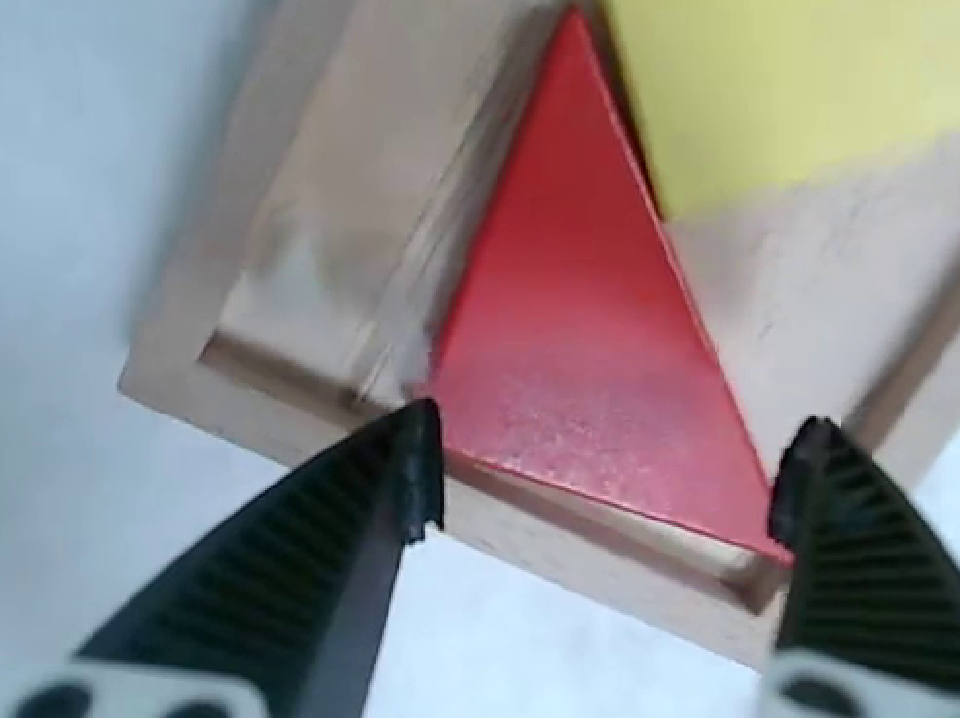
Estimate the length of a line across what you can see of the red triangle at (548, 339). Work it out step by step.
True size ≈ 4.4 cm
Edges: (431, 387), (684, 285)
Size in the image = √((684 - 431)² + (387 - 285)²) = 273 px
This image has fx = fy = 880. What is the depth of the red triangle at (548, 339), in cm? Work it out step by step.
Depth = focal length × true size / size in the image = 880 × 4.4 / 273 = 14.2 cm
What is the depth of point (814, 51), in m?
0.128
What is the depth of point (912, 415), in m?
0.147
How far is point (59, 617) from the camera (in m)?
0.169
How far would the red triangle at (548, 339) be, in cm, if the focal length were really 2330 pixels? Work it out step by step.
Depth = focal length × true size / size in the image = 2330 × 4.4 / 273 = 37.6 cm
